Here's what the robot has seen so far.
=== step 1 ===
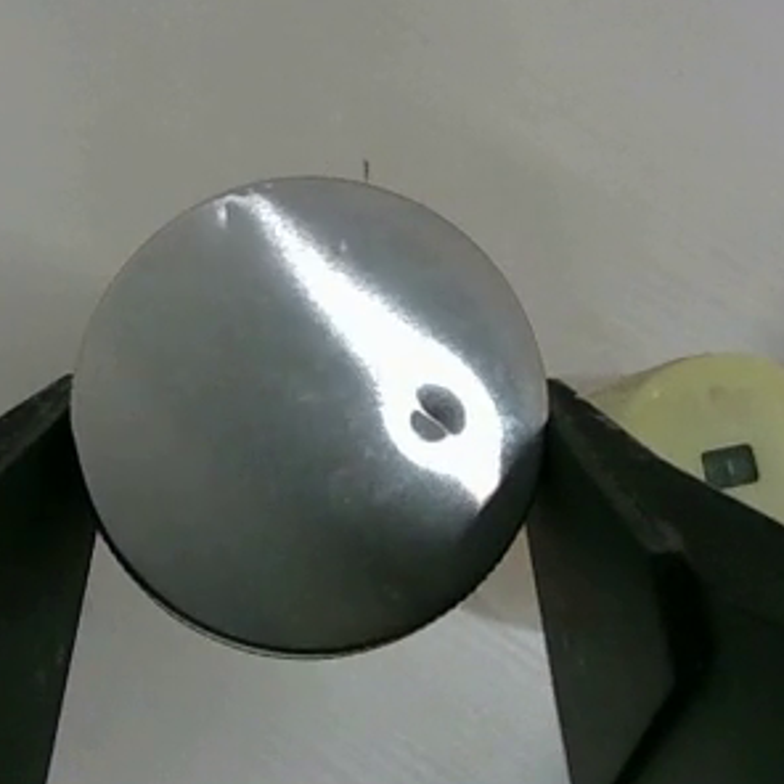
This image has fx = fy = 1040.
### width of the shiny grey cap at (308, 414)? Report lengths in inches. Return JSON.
{"value_in": 2.2}

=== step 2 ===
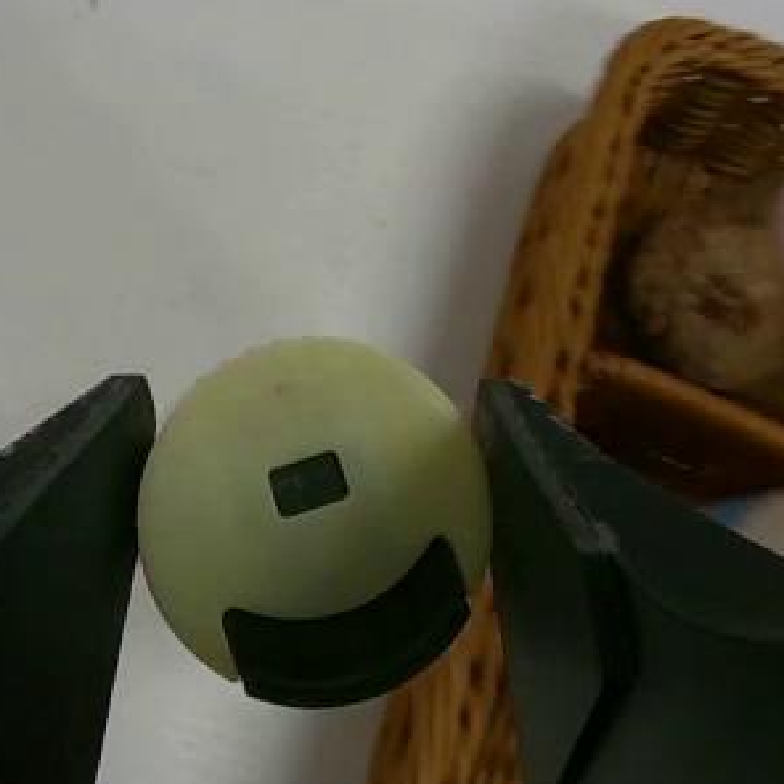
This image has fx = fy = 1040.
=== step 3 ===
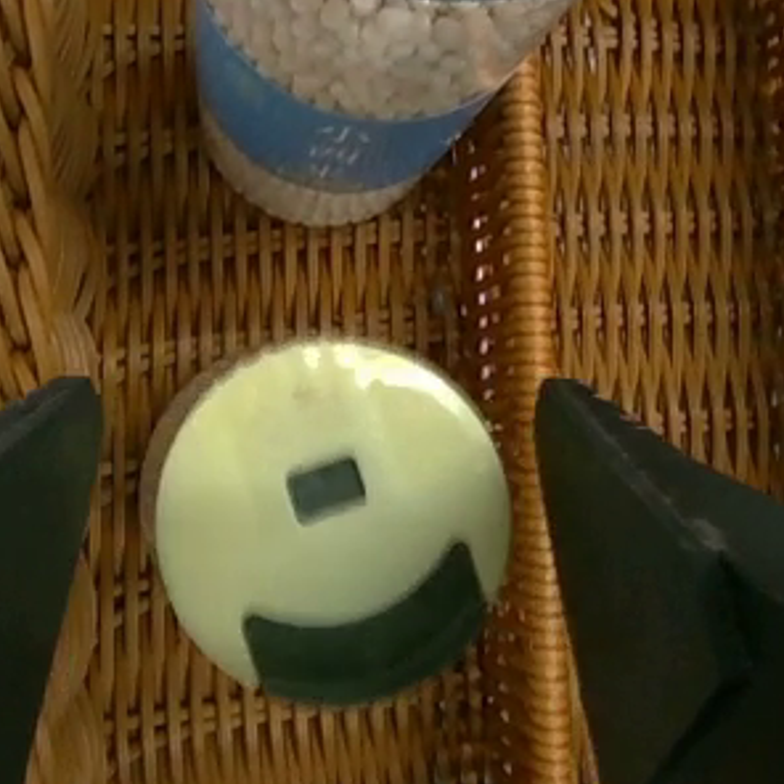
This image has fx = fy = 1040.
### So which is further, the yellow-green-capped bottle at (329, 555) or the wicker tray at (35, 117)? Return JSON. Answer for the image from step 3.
{"value": "wicker tray"}

